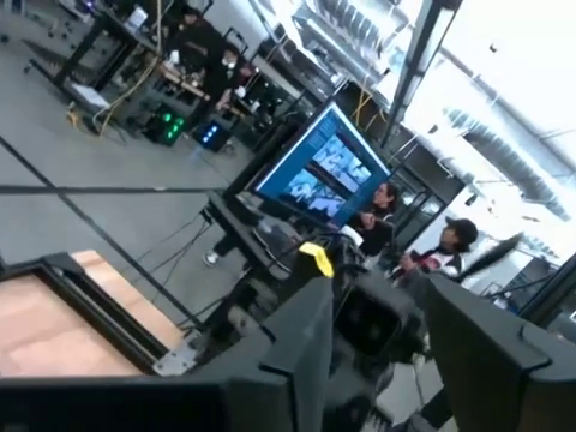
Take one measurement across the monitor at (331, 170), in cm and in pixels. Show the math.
Physical size ≈ 38.8 cm
Opposite edges: (297, 210), (361, 136)
Size in the image = sqrt((361 - 297)^2 + (210 - 136)^2) = 98 px
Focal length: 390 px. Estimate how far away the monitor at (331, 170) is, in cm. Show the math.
Depth = focal length * physical size / size in the image = 390 * 38.8 / 98 = 154.4 cm
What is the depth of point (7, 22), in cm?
379.4
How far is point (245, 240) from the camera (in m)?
1.31
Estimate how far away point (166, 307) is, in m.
2.44
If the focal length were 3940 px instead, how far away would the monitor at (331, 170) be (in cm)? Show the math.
Depth = focal length * physical size / size in the image = 3940 * 38.8 / 98 = 1559.9 cm
